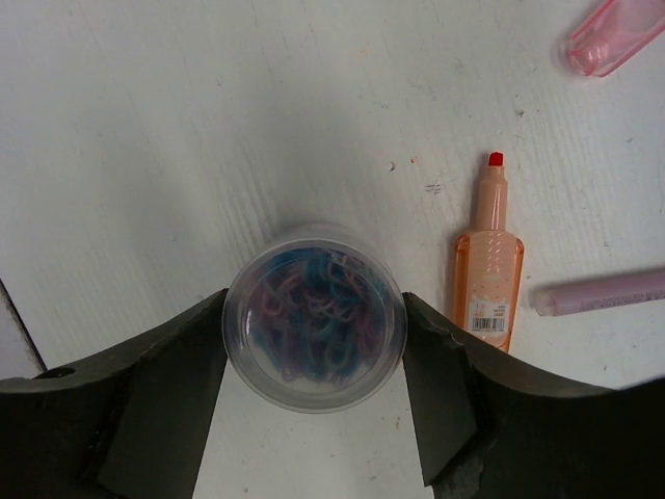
Input: Who's closer to the camera, the orange marker seen at (486, 265) or the clip-filled pot seen at (315, 312)?
Output: The clip-filled pot is closest.
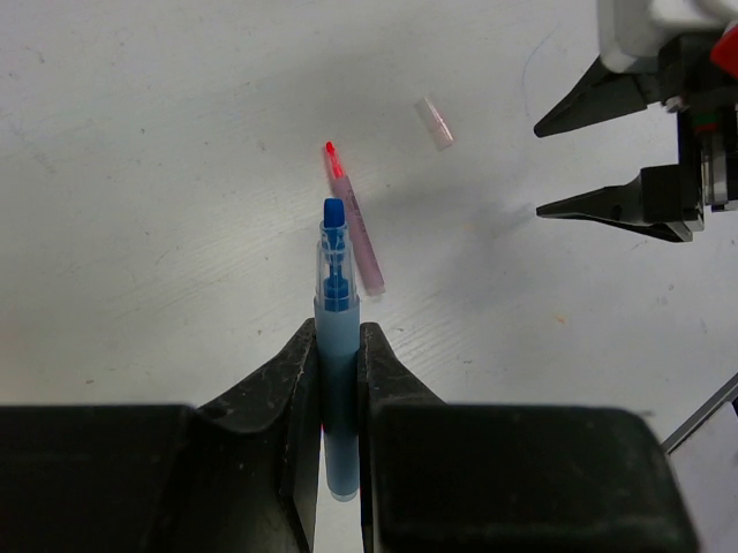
Input: Who's closer to the camera, pixel (151, 50) or the pink cap seen at (436, 123)?
Output: Pixel (151, 50) is closest.
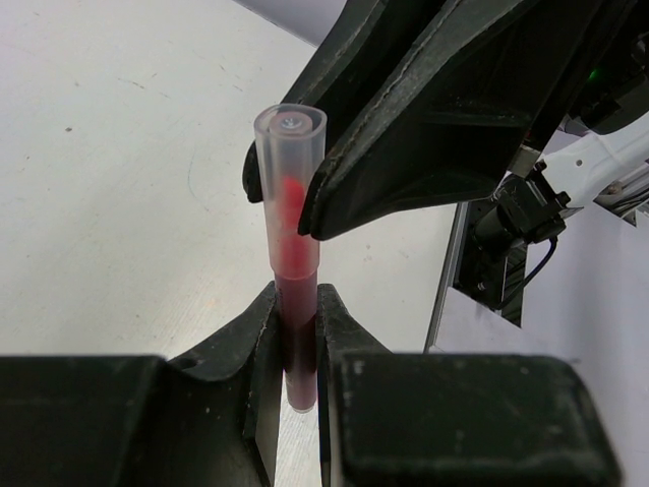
Input: Who's closer to the camera, pixel (225, 124) or the red marker seen at (292, 254)?
Output: The red marker seen at (292, 254) is closest.
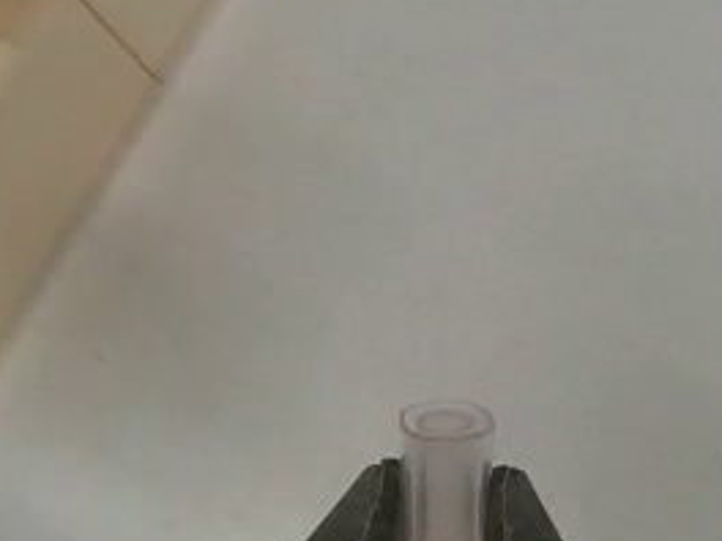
Input: Who's closer to the camera, pixel (113, 184) or pixel (551, 506)?
Output: Pixel (551, 506) is closest.
